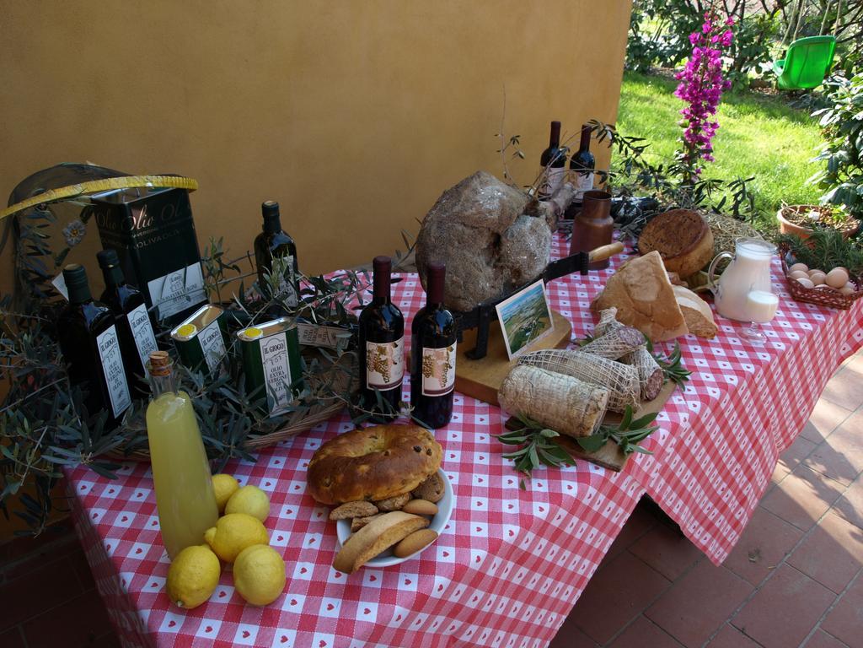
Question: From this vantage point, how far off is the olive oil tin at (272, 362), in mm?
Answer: 1293mm

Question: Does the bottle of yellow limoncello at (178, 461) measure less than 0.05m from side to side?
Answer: nope

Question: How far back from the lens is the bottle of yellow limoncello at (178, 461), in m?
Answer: 1.054m

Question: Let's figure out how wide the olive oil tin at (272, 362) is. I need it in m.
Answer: 0.098m

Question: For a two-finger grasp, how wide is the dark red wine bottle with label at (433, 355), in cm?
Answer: 7.6cm

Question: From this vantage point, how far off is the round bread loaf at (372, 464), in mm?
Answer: 1188mm

